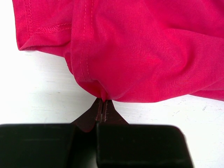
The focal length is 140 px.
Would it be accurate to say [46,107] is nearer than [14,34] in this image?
No

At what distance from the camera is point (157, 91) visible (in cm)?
15.8

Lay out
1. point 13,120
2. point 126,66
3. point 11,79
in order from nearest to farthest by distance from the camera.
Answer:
point 126,66 → point 11,79 → point 13,120

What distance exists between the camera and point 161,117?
21.0 centimetres

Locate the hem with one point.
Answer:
[104, 94]

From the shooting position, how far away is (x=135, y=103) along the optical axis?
200mm

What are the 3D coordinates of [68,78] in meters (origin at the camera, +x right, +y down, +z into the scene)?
(-0.053, -0.009, 0.181)

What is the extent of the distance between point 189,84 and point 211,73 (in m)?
0.03

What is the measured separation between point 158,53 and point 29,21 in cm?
14.3

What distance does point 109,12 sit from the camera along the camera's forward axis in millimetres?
134

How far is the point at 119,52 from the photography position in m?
0.14

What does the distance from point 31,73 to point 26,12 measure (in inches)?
2.82

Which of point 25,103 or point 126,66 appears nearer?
point 126,66

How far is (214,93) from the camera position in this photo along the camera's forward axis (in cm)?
18.3

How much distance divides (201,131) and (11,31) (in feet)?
1.00

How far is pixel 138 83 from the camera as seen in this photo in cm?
15.2

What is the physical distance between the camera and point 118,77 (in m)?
0.15

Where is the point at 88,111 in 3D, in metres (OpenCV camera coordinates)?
(-0.015, 0.019, 0.103)
